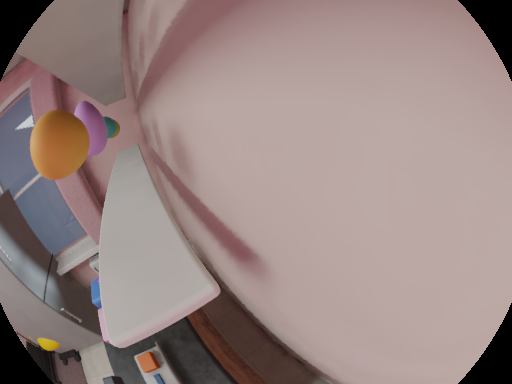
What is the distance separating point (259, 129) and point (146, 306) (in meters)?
0.235

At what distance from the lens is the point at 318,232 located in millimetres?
142

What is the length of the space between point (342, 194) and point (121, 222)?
0.386 m

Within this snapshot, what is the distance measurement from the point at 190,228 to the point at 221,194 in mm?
887

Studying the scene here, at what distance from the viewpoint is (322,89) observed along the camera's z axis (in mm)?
83

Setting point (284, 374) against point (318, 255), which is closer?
point (318, 255)

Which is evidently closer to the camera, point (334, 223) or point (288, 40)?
point (288, 40)

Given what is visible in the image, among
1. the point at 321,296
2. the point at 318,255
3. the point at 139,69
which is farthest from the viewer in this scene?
the point at 139,69

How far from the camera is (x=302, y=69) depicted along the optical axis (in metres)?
0.084

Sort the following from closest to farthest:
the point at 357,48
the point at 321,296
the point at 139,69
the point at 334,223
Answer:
the point at 357,48
the point at 334,223
the point at 321,296
the point at 139,69

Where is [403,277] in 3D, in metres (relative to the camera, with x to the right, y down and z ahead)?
(0.114, 0.066, 0.082)

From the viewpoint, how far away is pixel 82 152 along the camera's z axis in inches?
6.62

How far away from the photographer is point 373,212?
0.299 ft

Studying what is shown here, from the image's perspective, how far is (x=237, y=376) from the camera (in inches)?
17.80

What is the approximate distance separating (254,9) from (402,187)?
16.3cm

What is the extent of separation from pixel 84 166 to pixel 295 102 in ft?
5.813

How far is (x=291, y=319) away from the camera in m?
0.337

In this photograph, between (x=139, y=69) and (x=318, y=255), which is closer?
(x=318, y=255)

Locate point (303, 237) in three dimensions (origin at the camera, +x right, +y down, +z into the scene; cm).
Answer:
(4.8, 4.6, 16.2)

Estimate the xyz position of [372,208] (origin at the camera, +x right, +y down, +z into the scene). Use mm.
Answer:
(76, 11, 91)

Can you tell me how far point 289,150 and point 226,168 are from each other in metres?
0.119

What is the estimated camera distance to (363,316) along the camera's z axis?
131 millimetres

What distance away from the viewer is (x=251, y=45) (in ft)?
0.325
